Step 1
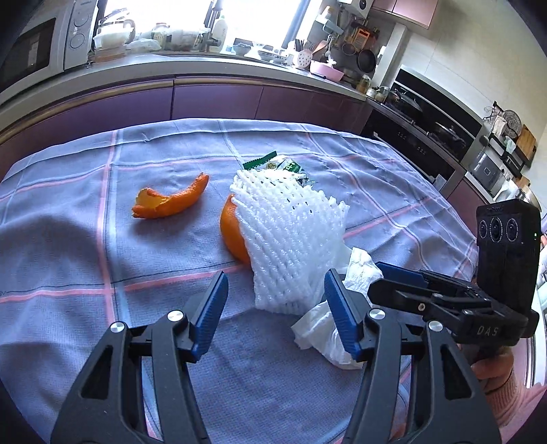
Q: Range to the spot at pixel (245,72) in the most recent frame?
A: 22 inches
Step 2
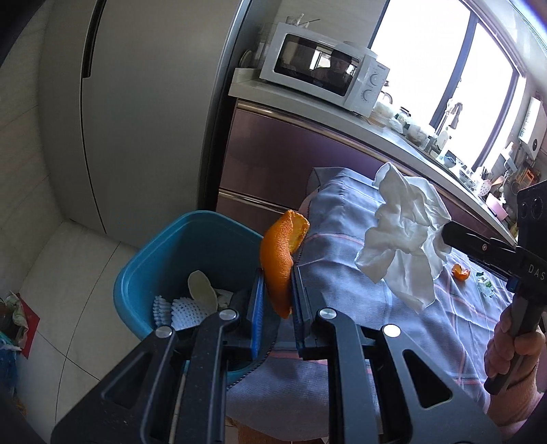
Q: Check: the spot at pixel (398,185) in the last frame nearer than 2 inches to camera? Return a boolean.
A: false
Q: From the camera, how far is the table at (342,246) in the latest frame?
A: 10 inches
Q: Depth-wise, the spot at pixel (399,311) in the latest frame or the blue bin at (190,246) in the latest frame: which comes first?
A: the spot at pixel (399,311) in the latest frame
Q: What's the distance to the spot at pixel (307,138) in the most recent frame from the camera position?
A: 23 inches
